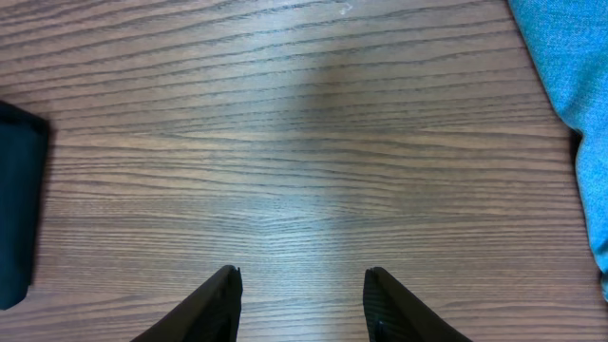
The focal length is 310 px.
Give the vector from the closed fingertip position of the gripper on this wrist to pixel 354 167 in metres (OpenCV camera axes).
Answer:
(0.041, -0.036, 0.139)

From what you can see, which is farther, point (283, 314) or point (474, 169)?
point (283, 314)

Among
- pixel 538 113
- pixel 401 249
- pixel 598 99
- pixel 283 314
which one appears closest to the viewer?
pixel 598 99

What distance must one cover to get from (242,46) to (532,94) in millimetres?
197

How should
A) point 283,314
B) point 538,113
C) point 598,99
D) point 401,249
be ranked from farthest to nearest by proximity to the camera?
point 283,314
point 401,249
point 538,113
point 598,99

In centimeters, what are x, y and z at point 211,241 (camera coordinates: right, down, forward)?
(-7.9, 6.3, 26.9)

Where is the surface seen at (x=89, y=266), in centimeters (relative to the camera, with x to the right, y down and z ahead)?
(-20.0, 9.2, 28.9)

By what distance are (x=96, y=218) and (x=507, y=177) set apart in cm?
33.8

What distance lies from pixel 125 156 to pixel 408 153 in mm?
217

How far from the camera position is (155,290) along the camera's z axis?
297 millimetres

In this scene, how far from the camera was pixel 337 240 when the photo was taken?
0.858 ft

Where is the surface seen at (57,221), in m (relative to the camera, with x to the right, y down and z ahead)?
(-0.215, 0.046, 0.270)

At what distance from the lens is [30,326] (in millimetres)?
327

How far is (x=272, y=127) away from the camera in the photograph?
22.5cm

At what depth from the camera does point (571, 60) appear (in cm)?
18.3

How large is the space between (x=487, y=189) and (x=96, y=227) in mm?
328

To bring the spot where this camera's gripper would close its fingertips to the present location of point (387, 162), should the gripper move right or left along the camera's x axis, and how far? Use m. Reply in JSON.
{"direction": "right", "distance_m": 0.064}

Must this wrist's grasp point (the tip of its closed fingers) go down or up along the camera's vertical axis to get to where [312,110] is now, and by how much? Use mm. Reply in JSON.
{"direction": "up", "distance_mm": 77}

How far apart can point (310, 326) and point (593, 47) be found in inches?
11.99

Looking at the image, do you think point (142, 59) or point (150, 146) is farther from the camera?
point (150, 146)

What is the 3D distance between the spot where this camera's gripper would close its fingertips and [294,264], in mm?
186

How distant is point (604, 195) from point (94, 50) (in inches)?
14.66

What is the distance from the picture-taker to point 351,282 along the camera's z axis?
0.916 ft

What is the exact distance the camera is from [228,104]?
0.720 ft

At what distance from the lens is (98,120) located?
0.229 meters

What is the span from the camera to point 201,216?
259 millimetres

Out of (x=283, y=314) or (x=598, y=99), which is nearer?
(x=598, y=99)
